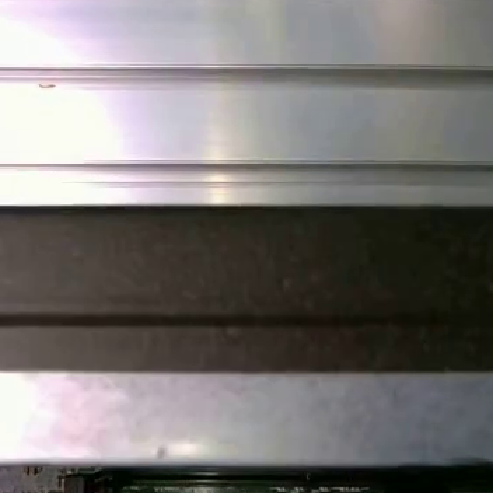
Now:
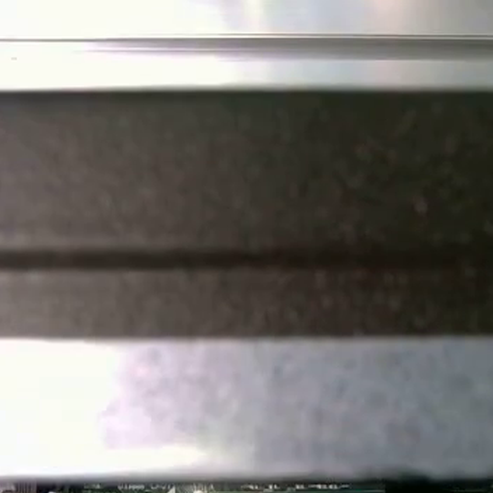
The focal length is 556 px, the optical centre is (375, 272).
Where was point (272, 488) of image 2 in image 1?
[298, 490]
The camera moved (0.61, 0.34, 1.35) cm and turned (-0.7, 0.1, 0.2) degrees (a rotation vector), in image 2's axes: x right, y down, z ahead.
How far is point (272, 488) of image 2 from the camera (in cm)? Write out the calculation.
Match in image 1: (298, 490)
Lens distortion: small
Corrected for the turn = (298, 490) rotated by (0.7, -0.1, -0.2) degrees = (298, 483)
Shift in x = 298 − 272 = 26 px
Pixels from centre = 298 − 375 = -77 px
Depth = (focal length × move right − pixels from centre × move ahead) / shift = (556 × 0.61 − (-77) × 1.35) / 26 = (339.16 − (-103.95)) / 26 = 443.11 / 26 = 17.0 cm
